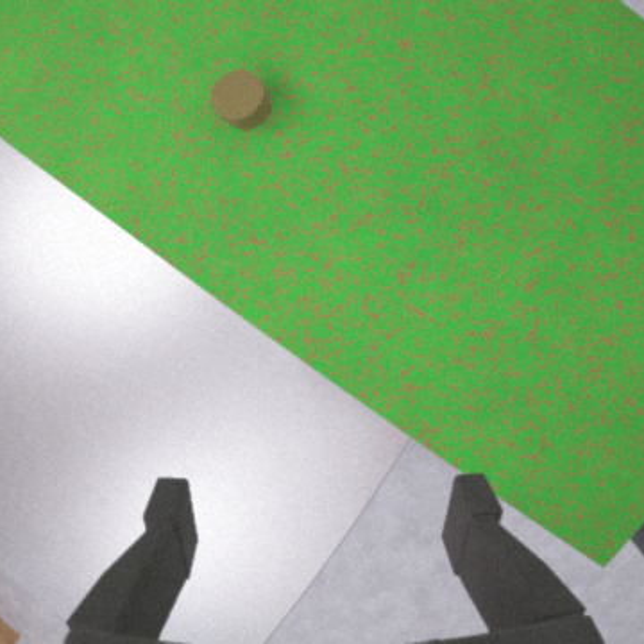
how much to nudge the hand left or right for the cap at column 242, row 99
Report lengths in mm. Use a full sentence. Centering the tool tip on the cap at column 242, row 99 calls for a sideways translation of 37 mm to the left.
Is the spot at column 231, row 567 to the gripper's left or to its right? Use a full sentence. The spot at column 231, row 567 lies to the gripper's left.
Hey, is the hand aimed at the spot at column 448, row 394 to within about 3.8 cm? nope
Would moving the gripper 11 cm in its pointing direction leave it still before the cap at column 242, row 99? yep
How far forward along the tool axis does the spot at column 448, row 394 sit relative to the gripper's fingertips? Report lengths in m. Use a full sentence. The forward distance from the fingertips along the gripper's axis to the spot at column 448, row 394 is 0.124 m.
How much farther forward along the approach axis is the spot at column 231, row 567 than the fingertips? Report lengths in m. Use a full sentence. Moving straight along its axis, the tool tip reaches the level of the spot at column 231, row 567 after 0.119 m.
